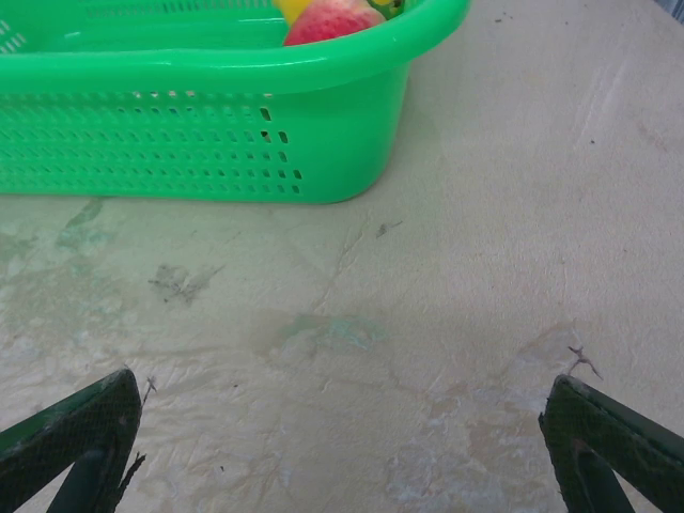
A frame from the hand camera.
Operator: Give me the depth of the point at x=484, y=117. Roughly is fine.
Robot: About 25cm
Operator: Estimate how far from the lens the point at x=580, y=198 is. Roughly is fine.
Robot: About 20cm
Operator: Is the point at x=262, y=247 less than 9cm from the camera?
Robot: No
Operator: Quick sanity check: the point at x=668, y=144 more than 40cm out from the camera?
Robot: No
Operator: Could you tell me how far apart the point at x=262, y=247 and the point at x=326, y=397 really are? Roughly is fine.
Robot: About 8cm
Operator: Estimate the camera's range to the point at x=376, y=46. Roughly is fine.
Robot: About 12cm
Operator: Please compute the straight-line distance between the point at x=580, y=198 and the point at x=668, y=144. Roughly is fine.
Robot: About 6cm
